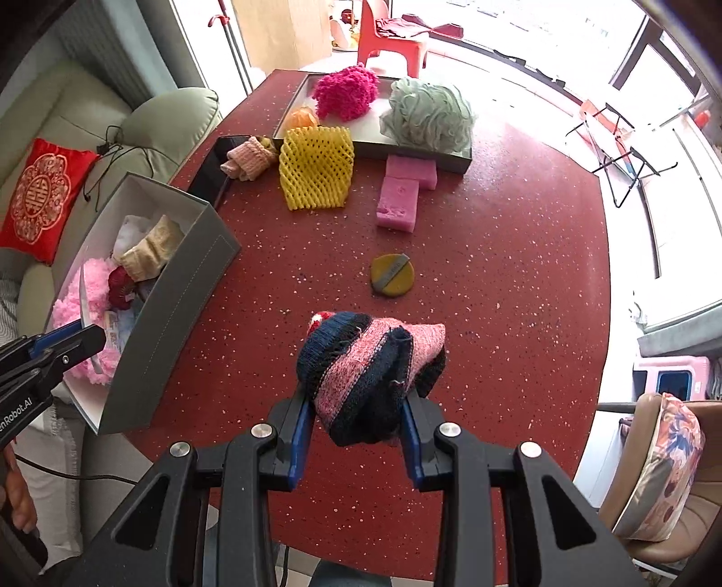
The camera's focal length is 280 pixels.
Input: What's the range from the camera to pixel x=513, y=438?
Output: 26.2 cm
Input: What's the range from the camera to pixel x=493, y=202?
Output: 34.0 cm
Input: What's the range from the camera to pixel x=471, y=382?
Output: 28.1 cm
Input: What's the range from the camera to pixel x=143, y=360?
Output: 22.8 cm
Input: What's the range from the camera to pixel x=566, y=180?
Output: 35.7 cm
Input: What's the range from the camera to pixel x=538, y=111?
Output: 117.0 cm
